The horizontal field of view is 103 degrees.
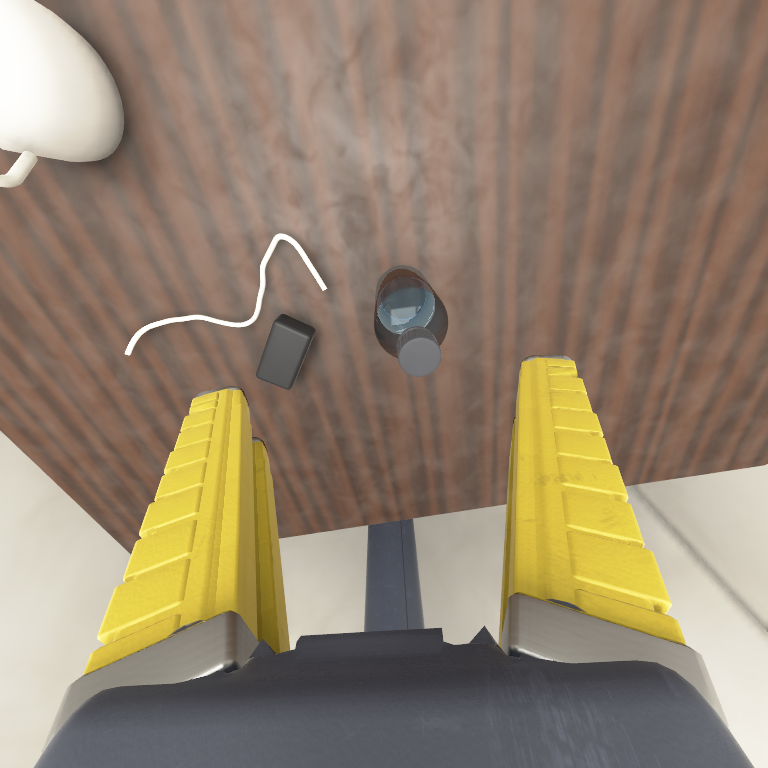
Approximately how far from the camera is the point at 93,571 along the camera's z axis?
126.0 cm

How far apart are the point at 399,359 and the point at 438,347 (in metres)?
0.03

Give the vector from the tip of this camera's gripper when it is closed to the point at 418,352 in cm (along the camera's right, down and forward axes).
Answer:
(2.4, -3.4, 5.8)

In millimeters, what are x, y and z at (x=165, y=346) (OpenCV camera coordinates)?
(-299, -51, 414)

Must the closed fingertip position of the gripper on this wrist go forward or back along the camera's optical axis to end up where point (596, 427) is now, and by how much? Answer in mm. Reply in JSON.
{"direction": "back", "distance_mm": 61}

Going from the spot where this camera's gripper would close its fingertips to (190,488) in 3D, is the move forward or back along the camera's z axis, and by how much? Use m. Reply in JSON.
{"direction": "back", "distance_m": 0.063}

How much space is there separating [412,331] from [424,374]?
0.102ft

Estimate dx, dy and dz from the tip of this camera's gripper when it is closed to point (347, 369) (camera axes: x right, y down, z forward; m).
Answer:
(-0.052, -0.033, 0.288)

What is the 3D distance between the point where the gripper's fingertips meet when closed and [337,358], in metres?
0.29

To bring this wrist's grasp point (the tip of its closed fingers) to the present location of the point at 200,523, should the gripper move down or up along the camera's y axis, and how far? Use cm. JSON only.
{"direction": "down", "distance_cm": 2.1}

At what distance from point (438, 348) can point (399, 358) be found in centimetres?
2.7

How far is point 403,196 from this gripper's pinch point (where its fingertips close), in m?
0.29

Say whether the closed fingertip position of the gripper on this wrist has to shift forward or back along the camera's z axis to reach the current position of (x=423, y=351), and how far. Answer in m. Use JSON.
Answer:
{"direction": "forward", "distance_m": 0.057}

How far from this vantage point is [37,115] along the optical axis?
0.23 meters

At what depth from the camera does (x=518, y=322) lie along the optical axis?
0.40 m

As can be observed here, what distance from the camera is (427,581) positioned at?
4.242 feet

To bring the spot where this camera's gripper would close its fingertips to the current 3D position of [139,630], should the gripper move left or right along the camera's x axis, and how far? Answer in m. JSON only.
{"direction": "left", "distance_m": 0.043}

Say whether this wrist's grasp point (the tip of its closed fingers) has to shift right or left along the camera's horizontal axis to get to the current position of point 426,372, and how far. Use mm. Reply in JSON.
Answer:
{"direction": "right", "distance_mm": 30}

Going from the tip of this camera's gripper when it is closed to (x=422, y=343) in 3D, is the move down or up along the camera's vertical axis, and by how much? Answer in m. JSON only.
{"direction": "up", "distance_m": 0.039}

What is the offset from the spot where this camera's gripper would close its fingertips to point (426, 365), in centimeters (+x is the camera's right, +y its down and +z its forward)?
(3.0, -2.5, 6.3)
